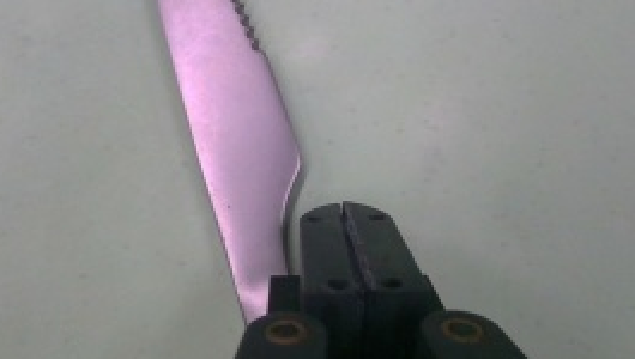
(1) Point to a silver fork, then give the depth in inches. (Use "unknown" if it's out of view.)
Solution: unknown
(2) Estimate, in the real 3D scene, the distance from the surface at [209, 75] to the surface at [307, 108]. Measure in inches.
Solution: 0.9 inches
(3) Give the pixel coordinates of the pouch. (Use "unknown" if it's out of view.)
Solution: unknown
